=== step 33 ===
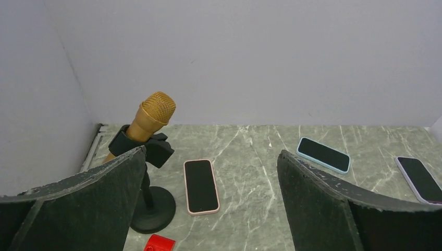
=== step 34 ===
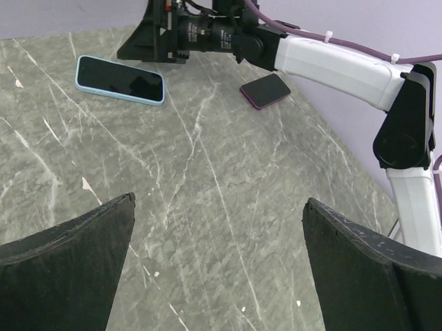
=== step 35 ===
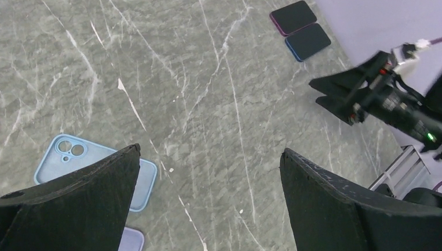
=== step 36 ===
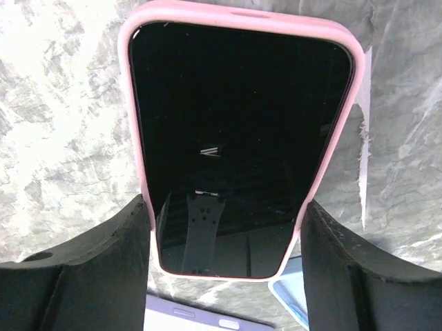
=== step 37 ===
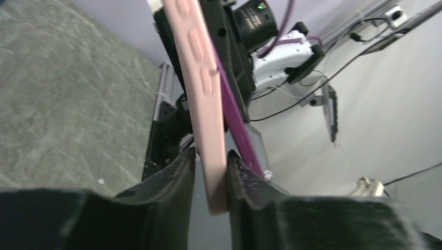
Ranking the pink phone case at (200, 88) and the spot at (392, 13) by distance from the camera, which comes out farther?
the spot at (392, 13)
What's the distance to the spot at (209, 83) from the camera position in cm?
approximately 10.1 cm
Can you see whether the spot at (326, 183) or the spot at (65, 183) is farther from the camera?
the spot at (326, 183)
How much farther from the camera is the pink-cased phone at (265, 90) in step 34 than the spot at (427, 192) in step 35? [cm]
26.4 cm
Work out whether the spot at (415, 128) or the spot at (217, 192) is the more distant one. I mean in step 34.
the spot at (217, 192)
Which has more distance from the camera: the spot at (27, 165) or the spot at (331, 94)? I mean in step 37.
the spot at (331, 94)
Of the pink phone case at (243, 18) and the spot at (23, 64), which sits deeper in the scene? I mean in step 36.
the spot at (23, 64)
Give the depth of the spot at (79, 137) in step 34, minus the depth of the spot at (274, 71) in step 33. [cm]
-16.4 cm
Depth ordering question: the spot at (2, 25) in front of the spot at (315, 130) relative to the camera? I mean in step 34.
yes
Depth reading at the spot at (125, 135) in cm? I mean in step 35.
approximately 39.5 cm
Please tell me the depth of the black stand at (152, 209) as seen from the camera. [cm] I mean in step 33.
approximately 50.4 cm
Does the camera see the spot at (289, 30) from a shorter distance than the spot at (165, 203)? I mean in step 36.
yes
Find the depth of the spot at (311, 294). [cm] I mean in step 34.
approximately 50.9 cm
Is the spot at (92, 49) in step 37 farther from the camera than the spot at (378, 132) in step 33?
no
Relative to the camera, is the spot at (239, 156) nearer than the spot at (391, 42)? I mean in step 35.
yes
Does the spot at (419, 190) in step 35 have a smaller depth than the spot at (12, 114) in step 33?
no
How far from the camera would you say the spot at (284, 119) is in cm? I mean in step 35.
approximately 53.8 cm
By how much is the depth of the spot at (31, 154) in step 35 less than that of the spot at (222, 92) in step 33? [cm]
32.7 cm
